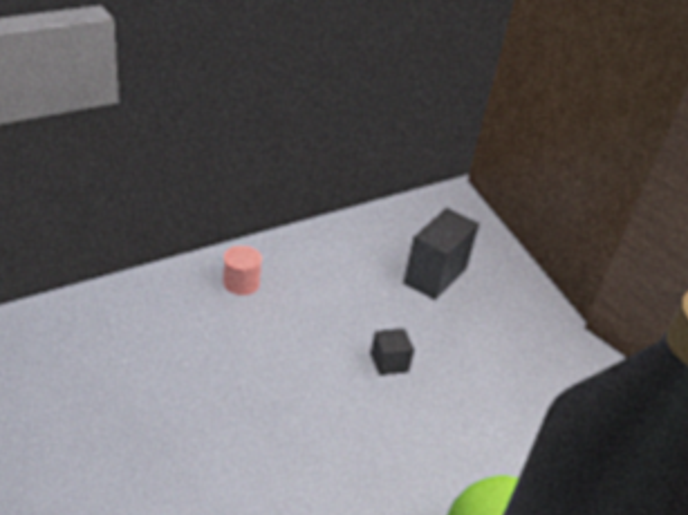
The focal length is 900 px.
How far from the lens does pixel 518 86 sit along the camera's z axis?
2.743 feet

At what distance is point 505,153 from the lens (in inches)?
34.27

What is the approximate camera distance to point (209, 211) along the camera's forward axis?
2.306 meters

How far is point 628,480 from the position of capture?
32.9 centimetres

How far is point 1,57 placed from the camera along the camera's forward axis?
7.816ft

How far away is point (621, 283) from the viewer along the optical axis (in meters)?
0.731
